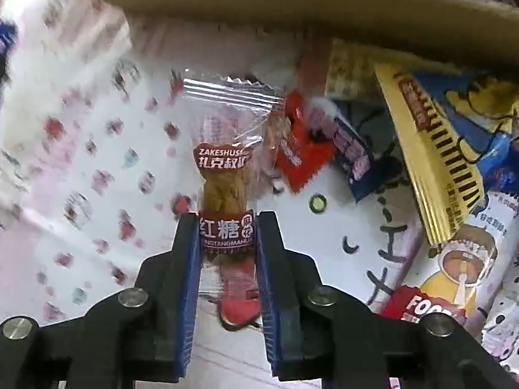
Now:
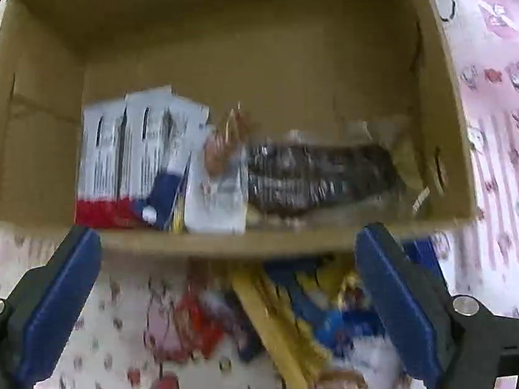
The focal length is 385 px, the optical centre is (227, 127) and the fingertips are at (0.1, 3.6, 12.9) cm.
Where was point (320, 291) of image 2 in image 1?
[477, 114]
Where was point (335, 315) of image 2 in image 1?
[501, 139]
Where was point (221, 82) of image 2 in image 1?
out of view
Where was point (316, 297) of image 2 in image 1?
[475, 118]
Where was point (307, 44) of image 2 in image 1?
out of view
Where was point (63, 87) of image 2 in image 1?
out of view
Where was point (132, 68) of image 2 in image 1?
out of view
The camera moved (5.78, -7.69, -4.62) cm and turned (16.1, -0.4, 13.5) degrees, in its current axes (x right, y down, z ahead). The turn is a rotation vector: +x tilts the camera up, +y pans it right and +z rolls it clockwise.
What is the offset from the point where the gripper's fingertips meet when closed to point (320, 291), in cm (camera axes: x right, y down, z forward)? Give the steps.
Same point in image 1: (477, 114)
Lens distortion: too large to triangulate
Estimated depth ≈ 18.0 cm
Right of the camera ≈ 4.7 cm
Down from the camera ≈ 8.4 cm
From the fingertips = (right, down, depth) - fingertips = (4.7, 8.4, 18.0) - (0.1, 3.6, 12.9) = (4.6, 4.8, 5.1) cm
Would closing now pinch that exact spot? no
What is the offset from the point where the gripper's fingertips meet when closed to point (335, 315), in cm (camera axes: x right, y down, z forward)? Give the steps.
Same point in image 1: (501, 139)
Lens distortion: too large to triangulate
Estimated depth ≈ 16.4 cm
Right of the camera ≈ 5.2 cm
Down from the camera ≈ 9.1 cm
From the fingertips = (right, down, depth) - fingertips = (5.2, 9.1, 16.4) - (0.1, 3.6, 12.9) = (5.1, 5.5, 3.5) cm
Would closing now pinch that exact spot? no
